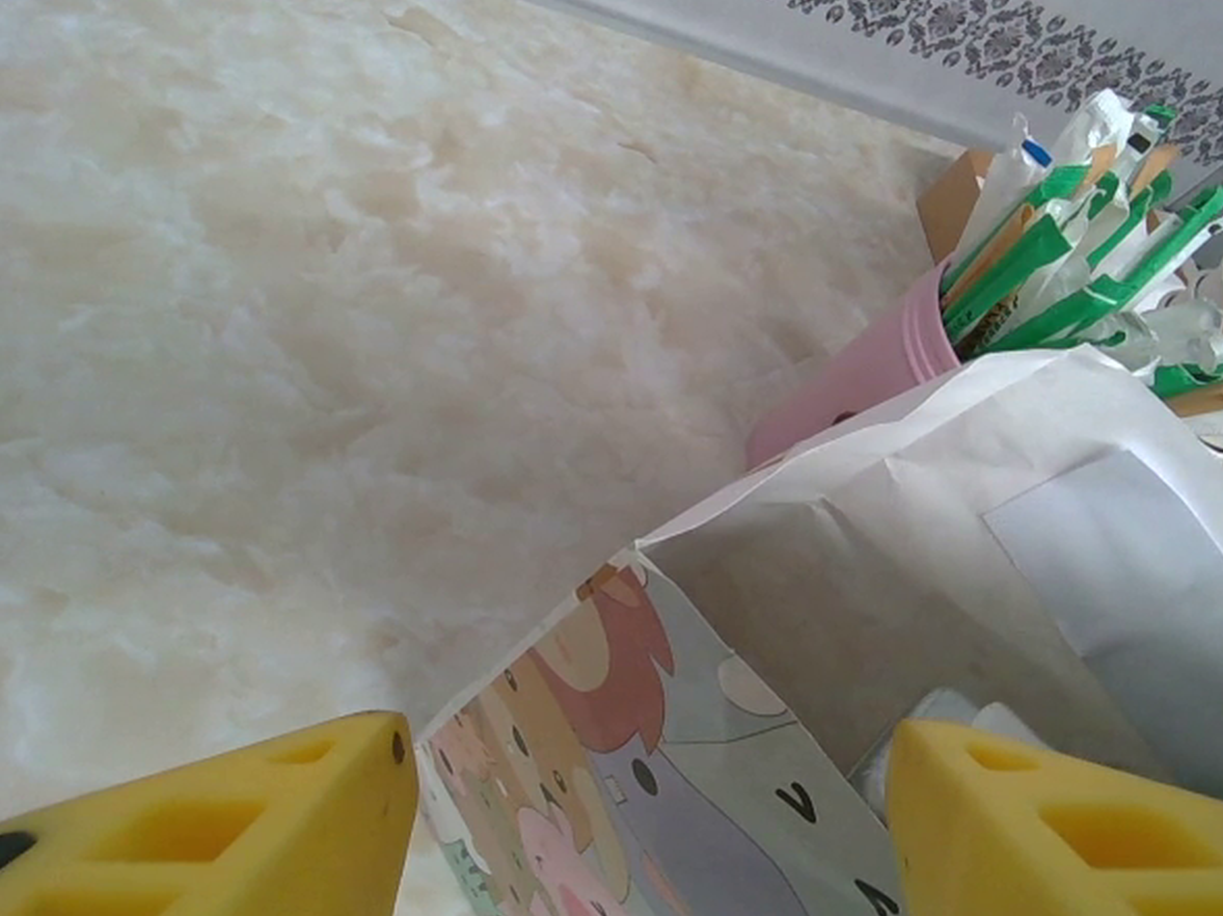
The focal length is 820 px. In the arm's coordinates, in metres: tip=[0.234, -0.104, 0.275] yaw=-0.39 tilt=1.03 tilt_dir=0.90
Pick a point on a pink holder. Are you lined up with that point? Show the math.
Pink holder: pixel (902, 352)
Where the gripper would land if lowered vertically: (355, 860)
Gap right in the image ≈ 0.173 m
Gap up in the image ≈ 0.193 m
Image right, in the arm's axes = (cos(yaw), sin(yaw)) = (cos(-0.39), sin(-0.39)) = (0.925, -0.380)
Image up, in the arm's axes = (-sin(yaw), cos(yaw)) = (0.380, 0.925)
Move = gap right · image right + gap up · image up = 0.173 · (0.925, -0.380) + 0.193 · (0.380, 0.925) = (0.233, 0.113) m
Target = tip + move = (0.234, -0.104) + (0.233, 0.113) = (0.467, 0.009) m
Length of the move = √(0.233² + 0.113²) = 0.259 m
Lined up (within 0.02 m)? 0.259 ≥ 0.02, so no
